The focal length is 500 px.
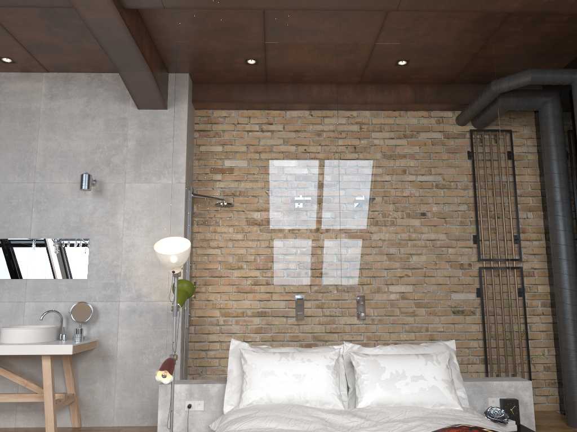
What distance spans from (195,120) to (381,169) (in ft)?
5.40

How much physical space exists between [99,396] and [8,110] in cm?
290

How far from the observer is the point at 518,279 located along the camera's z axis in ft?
16.8

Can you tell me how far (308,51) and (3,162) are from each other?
122 inches

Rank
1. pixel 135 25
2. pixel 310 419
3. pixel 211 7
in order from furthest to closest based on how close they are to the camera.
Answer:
pixel 135 25
pixel 211 7
pixel 310 419

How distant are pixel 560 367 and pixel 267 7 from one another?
439 cm

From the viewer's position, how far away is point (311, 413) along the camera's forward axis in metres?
3.10

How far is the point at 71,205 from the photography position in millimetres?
4776

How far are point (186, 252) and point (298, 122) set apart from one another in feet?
5.08

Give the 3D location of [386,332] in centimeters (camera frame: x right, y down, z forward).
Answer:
(79, 95, 404)

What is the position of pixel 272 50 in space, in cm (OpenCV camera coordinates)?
(-14, -146, 441)

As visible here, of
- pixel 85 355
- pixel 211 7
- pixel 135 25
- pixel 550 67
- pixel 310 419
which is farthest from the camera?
pixel 550 67

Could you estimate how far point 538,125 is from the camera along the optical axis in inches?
212

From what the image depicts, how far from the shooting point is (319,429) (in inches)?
113

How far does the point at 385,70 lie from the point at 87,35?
260 centimetres

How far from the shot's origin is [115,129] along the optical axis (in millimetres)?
4906

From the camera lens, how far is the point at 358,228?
164 inches

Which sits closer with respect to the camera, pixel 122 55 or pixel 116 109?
pixel 122 55

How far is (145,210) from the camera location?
479cm

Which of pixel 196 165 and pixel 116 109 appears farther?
pixel 116 109

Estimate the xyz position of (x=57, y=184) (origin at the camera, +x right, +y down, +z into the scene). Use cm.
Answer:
(-222, -31, 481)

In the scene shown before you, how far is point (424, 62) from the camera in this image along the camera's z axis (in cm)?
443

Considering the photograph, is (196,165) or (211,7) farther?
(196,165)
